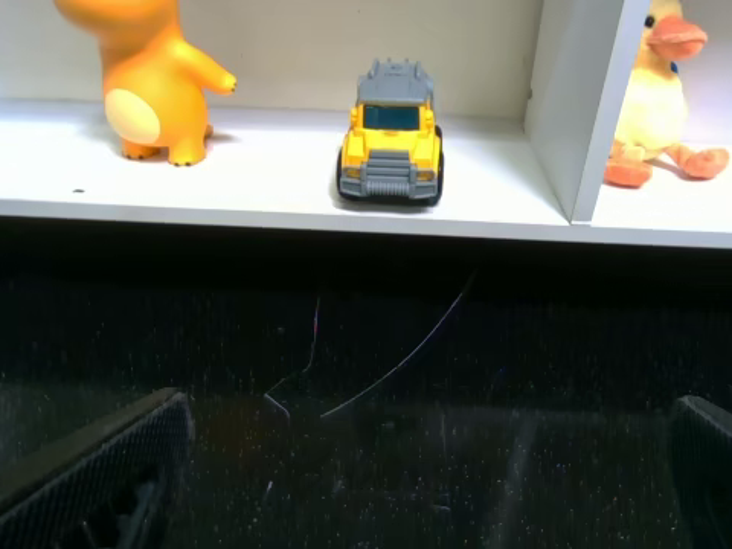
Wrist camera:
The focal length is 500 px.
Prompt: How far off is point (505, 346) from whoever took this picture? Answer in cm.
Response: 33.3

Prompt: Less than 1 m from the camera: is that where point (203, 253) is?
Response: yep

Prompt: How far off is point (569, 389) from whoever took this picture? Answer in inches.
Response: 11.8

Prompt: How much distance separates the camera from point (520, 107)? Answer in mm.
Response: 437

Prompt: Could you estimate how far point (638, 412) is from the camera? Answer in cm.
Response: 28.3

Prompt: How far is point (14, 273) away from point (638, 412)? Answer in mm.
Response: 471

